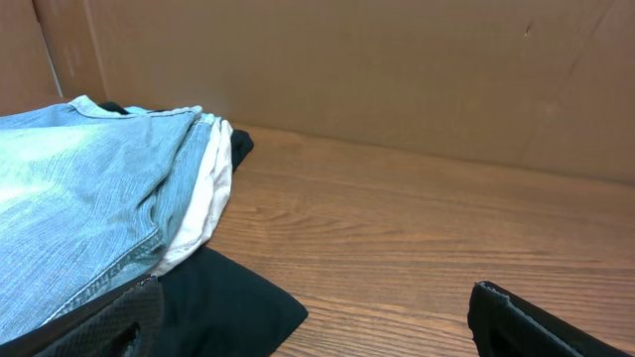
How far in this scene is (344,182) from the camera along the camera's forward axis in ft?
1.594

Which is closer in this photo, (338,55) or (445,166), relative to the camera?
(338,55)

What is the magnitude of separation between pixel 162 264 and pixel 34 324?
9.4cm

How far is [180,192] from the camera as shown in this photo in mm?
323

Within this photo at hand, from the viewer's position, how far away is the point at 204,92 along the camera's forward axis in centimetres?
59.7

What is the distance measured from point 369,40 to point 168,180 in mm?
378

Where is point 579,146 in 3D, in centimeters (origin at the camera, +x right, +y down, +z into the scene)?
(48.8, -6.2, 59.6)

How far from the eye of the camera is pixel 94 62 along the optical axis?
0.586m

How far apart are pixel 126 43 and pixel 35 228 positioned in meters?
0.431

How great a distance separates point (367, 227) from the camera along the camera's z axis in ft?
1.316

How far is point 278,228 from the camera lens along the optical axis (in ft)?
1.232

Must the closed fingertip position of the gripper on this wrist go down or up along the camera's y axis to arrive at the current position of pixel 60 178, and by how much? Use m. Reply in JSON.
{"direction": "up", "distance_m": 0.035}

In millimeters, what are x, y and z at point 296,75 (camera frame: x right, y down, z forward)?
(-40, -181, 564)

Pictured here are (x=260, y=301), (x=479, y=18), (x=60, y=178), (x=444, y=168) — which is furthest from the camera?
(x=444, y=168)

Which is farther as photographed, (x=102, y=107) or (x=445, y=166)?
(x=445, y=166)

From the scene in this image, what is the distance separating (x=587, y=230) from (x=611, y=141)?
0.789ft

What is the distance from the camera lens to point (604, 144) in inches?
23.28

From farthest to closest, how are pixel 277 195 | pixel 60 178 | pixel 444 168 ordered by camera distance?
1. pixel 444 168
2. pixel 277 195
3. pixel 60 178

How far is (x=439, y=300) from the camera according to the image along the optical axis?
0.315m

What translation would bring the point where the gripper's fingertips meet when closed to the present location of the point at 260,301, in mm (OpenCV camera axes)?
(-50, 73, 185)

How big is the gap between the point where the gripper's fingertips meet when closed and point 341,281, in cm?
23.6

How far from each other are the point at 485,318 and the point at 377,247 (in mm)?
287

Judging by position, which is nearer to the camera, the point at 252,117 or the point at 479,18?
the point at 479,18

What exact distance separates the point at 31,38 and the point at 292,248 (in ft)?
2.002

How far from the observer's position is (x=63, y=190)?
0.291m

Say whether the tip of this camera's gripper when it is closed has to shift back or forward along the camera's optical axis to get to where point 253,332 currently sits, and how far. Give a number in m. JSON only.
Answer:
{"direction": "forward", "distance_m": 0.159}

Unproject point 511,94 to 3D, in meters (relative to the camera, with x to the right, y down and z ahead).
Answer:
(0.332, -0.146, 0.550)
